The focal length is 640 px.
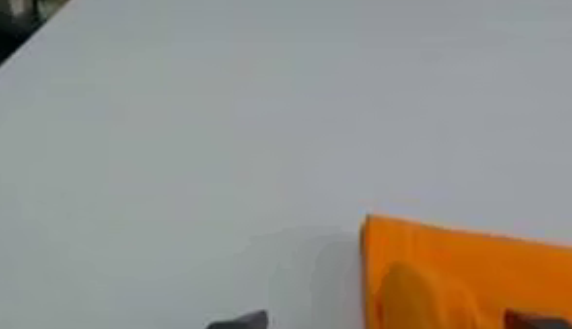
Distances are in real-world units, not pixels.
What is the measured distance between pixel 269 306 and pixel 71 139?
147 mm

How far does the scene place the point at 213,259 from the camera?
0.276 m

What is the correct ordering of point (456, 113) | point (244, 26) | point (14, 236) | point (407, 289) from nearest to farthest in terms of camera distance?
1. point (407, 289)
2. point (14, 236)
3. point (456, 113)
4. point (244, 26)

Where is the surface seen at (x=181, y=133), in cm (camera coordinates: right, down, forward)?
(-5.4, -1.6, 34.9)

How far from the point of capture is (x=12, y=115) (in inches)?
13.80

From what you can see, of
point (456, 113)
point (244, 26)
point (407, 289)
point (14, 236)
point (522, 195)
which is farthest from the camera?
point (244, 26)

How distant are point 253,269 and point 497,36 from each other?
12.04 inches

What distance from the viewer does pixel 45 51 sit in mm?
406

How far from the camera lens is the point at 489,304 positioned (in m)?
0.262

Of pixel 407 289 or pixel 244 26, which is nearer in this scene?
pixel 407 289

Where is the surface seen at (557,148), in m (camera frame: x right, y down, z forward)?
(0.161, -0.009, 0.361)

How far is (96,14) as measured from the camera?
454 millimetres

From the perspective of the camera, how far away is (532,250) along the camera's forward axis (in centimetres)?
27.4

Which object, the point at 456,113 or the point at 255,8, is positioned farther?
the point at 255,8

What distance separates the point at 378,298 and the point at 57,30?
0.959ft

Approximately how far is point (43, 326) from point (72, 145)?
0.114 m

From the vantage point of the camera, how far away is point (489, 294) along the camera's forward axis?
267 millimetres

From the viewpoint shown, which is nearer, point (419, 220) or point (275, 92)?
point (419, 220)

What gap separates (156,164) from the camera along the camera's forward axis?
0.326 metres

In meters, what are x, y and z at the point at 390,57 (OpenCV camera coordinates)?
(0.073, -0.074, 0.438)

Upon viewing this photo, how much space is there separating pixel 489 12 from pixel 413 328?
352mm

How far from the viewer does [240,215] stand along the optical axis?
0.300 meters

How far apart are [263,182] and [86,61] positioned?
0.499 feet
